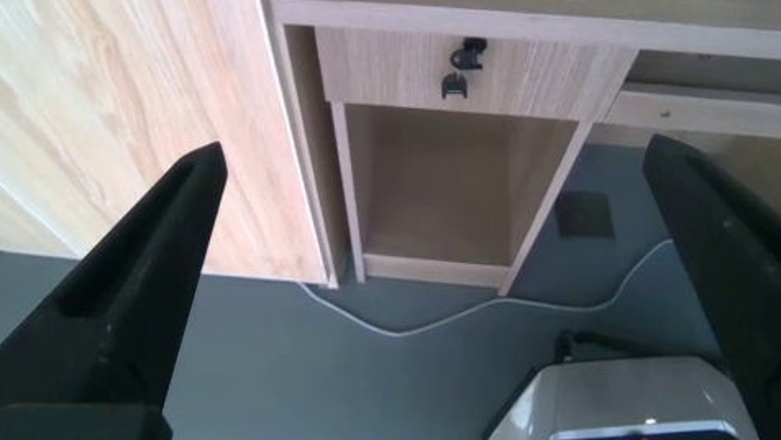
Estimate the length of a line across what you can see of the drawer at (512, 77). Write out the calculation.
Real size ≈ 29.0 cm
Endpoints: (321, 65), (621, 85)
Size in the image = √((621 − 321)² + (85 − 65)²) = 301 px
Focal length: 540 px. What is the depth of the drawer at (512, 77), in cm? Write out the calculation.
Distance from the camera = focal length × real size / size in the image = 540 × 29.0 / 301 = 52.0 cm
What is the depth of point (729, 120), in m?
0.546
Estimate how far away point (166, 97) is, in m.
0.574
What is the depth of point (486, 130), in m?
1.101
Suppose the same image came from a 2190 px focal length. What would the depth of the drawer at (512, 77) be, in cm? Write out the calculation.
Distance from the camera = focal length × real size / size in the image = 2190 × 29.0 / 301 = 211.0 cm
